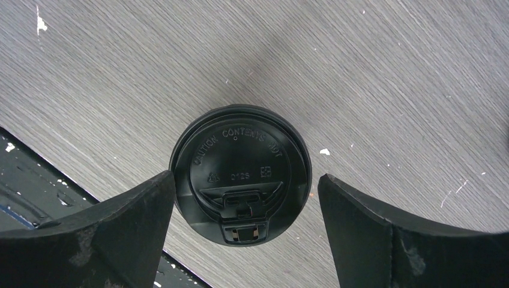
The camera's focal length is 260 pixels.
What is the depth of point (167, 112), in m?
0.242
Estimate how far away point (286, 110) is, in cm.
24.6
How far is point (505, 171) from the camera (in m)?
0.268
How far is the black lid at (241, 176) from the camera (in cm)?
15.5
